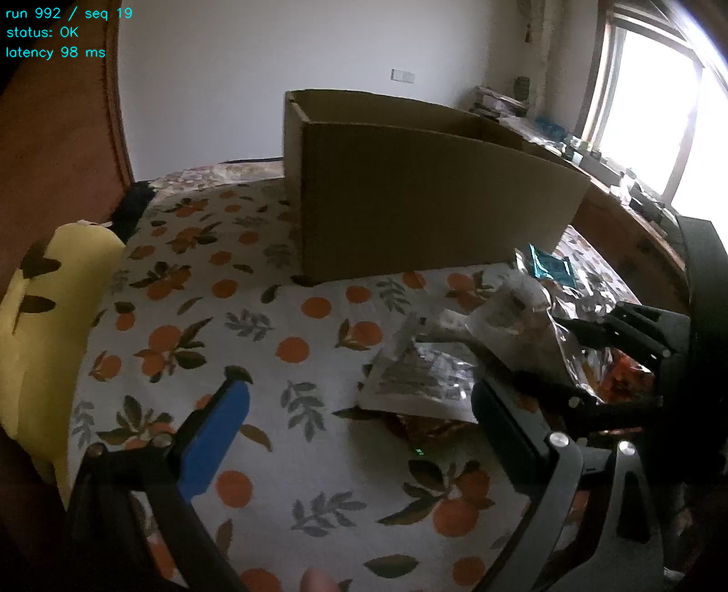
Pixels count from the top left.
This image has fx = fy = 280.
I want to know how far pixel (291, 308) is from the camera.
Roughly 19.9 centimeters.
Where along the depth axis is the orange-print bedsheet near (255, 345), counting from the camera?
17.4 centimeters or so.
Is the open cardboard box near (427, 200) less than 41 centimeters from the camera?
Yep
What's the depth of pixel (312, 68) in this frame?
128.6 centimeters from the camera.
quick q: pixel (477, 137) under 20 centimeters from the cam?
Nope
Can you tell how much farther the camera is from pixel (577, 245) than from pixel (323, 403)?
It's 20.2 centimeters farther away.
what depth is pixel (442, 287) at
Around 23.6 centimeters.
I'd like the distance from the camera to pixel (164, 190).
Close to 73.7 centimeters.
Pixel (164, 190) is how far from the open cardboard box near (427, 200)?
approx 97.0 centimeters
